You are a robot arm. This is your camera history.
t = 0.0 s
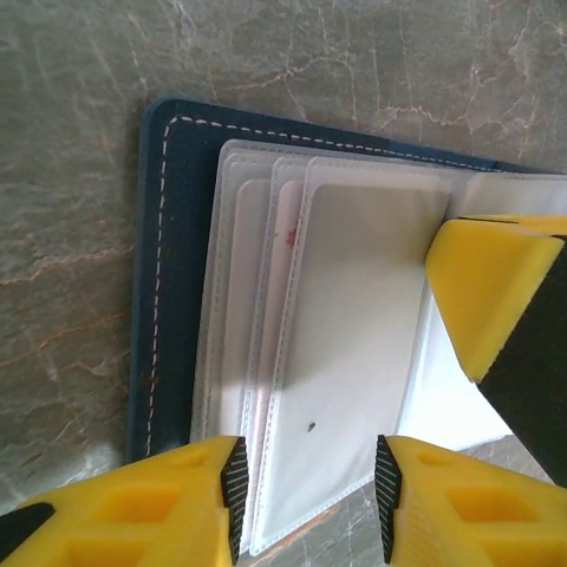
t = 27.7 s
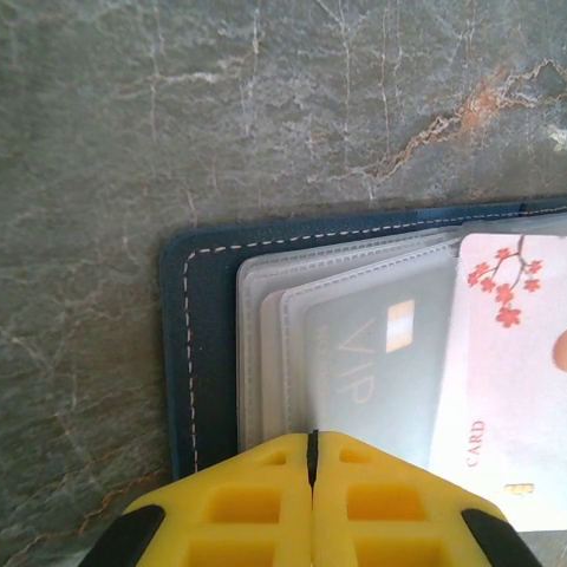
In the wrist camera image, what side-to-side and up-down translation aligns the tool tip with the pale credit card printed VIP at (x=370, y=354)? Right by 1.3 cm, up by 1.5 cm
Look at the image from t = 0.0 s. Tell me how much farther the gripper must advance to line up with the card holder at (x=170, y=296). 0.9 cm
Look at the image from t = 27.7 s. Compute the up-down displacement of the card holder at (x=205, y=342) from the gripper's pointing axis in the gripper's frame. Up by 2.8 cm
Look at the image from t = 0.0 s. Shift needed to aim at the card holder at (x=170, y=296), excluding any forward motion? Left by 2.7 cm, up by 3.1 cm
